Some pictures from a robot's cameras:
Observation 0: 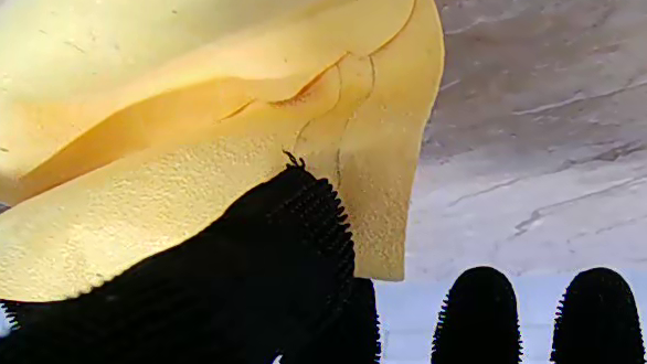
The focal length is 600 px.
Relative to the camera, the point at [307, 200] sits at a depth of 9.4cm.
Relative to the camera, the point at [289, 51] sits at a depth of 11.8cm.
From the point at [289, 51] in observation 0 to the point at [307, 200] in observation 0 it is 3.6cm.
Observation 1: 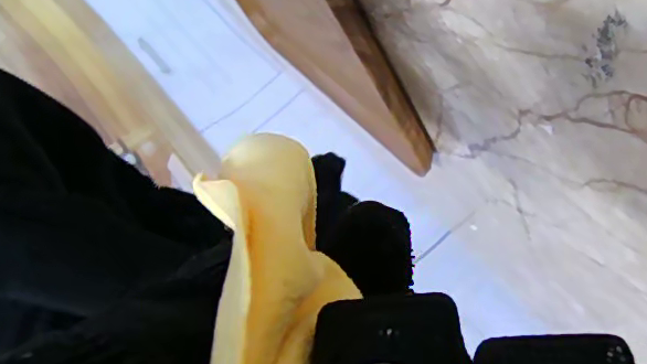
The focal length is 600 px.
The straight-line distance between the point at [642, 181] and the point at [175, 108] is 73.7cm.
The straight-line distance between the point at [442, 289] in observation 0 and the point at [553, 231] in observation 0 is 24.9cm.
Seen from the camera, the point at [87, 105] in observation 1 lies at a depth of 91.0cm.
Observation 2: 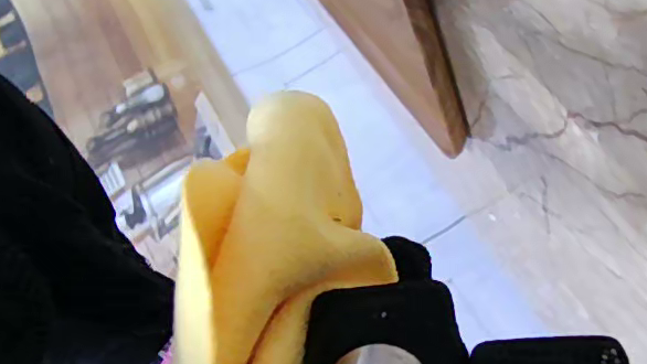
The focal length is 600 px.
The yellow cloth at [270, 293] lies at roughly 11.7cm from the camera.
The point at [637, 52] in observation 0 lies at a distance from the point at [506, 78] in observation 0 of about 3.1cm.
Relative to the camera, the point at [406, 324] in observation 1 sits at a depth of 7.6cm.
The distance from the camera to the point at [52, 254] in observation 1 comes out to 14.8cm.
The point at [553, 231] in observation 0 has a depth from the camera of 30.0cm.
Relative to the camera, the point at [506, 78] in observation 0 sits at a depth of 14.6cm.
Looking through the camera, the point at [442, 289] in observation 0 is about 53.8cm away.
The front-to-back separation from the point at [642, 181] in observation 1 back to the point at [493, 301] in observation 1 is 33.5cm.
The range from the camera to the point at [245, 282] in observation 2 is 11.7cm.
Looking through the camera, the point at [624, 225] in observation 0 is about 27.7cm away.
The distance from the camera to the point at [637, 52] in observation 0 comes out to 12.6cm.
